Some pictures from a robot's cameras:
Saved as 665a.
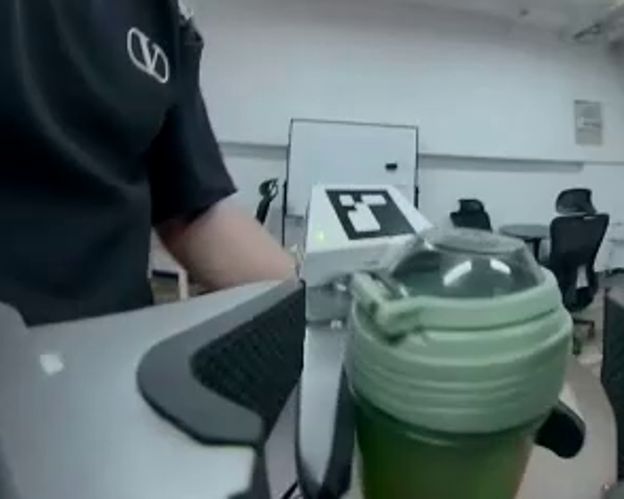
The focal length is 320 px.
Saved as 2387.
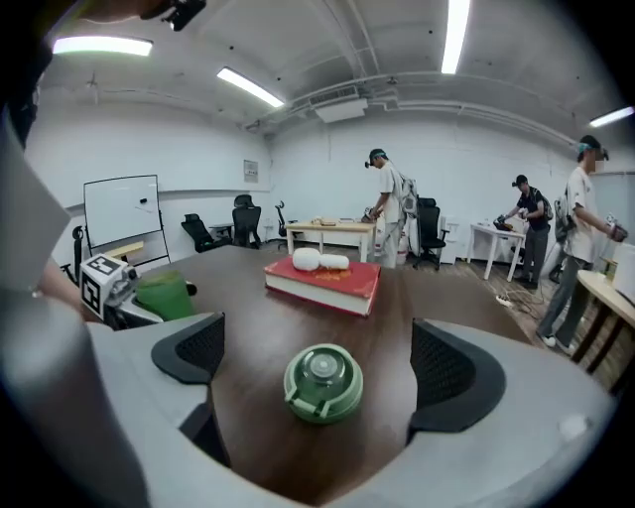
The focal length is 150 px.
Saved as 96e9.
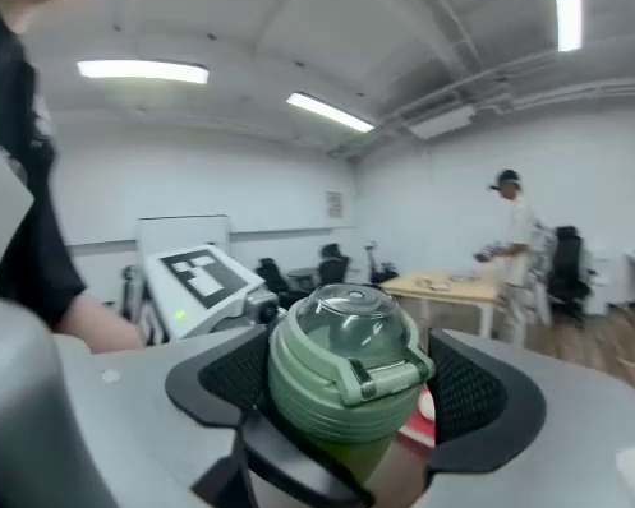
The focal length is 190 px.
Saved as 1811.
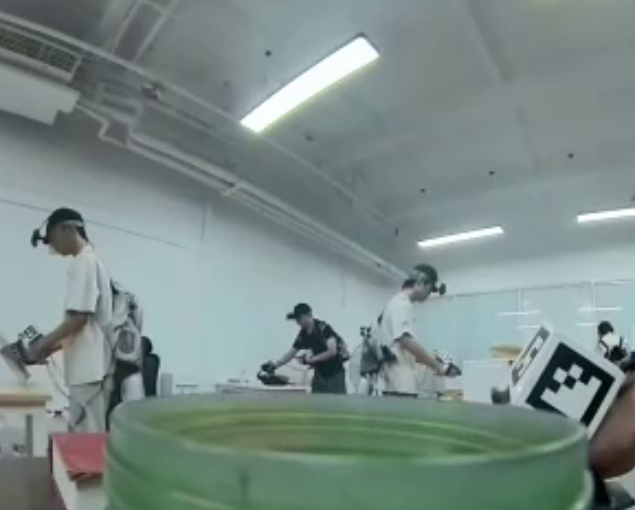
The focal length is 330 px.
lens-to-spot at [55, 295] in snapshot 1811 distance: 2.51 metres
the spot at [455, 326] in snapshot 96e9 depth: 2.07 metres
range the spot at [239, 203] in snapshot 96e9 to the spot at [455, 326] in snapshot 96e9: 3.64 metres
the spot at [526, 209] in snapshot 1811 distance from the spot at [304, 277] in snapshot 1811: 3.78 metres
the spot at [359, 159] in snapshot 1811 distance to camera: 4.58 metres
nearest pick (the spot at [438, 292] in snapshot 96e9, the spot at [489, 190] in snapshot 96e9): the spot at [438, 292] in snapshot 96e9
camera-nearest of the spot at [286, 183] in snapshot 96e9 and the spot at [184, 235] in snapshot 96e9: the spot at [184, 235] in snapshot 96e9
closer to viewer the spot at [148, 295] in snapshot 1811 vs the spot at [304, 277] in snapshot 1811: the spot at [148, 295] in snapshot 1811
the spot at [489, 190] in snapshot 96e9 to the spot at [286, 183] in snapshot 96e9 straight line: 3.42 metres
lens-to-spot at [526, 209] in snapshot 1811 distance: 5.04 metres
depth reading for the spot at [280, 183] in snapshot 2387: 3.92 metres
